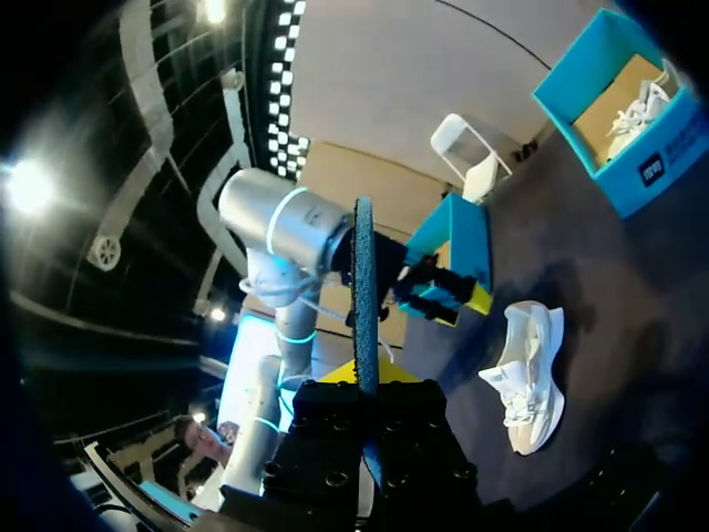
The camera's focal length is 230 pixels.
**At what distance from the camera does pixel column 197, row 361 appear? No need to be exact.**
About 4.7 m

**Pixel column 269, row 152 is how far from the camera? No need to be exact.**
About 4.8 m

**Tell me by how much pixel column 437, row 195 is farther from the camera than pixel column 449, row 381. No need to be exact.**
About 2.3 m

